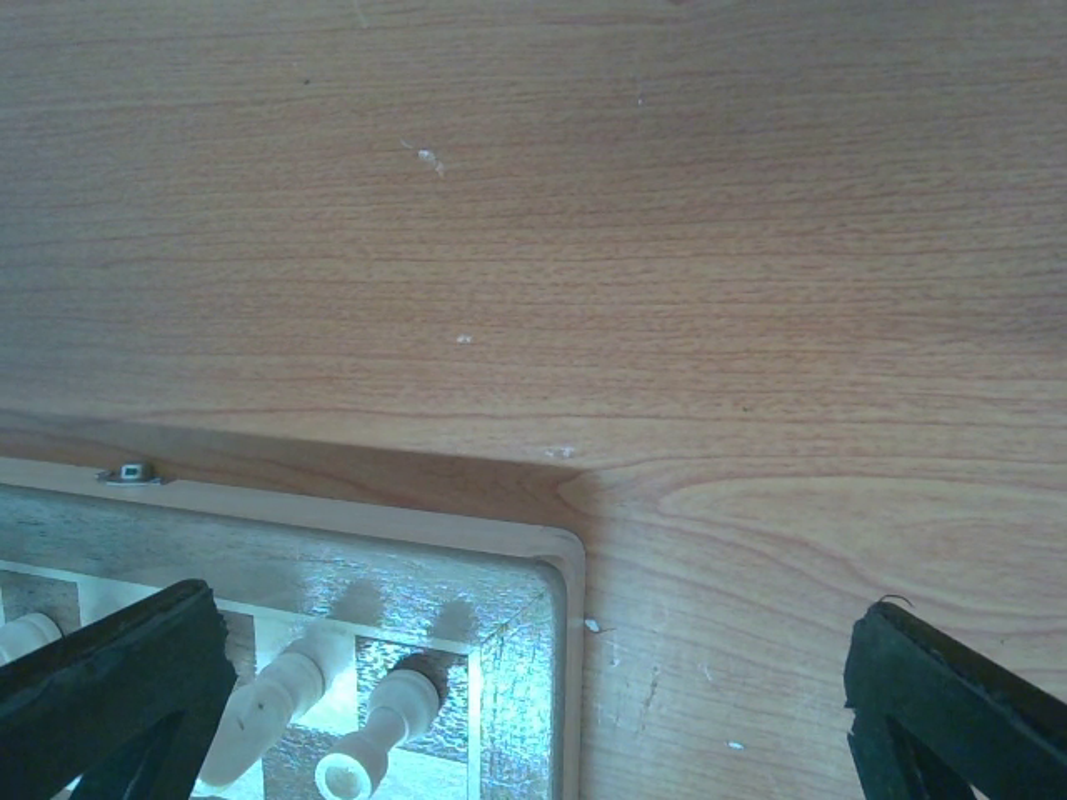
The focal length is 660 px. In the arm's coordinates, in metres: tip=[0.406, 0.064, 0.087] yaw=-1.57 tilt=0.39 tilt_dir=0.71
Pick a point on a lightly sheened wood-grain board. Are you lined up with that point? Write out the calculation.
Lightly sheened wood-grain board: at (691, 284)
Going straight down, the gripper lands at: (620, 490)
Offset right in the image: about 0.015 m
Offset up in the image: about 0.052 m
Image right, in the arm's axes = (cos(yaw), sin(yaw)) = (cos(-1.57), sin(-1.57)) = (0.001, -1.000)
Image up, in the arm's axes = (-sin(yaw), cos(yaw)) = (1.000, 0.001)
Move = offset right * image right + offset up * image up = 0.015 * (0.001, -1.000) + 0.052 * (1.000, 0.001) = (0.052, -0.015) m
Target = tip + move = (0.406, 0.064) + (0.052, -0.015) = (0.458, 0.049) m
Distance to move = sqrt(0.052^2 + (-0.015)^2) = 0.054 m
Lined up (within 0.02 m)? 0.054 >= 0.02, so no
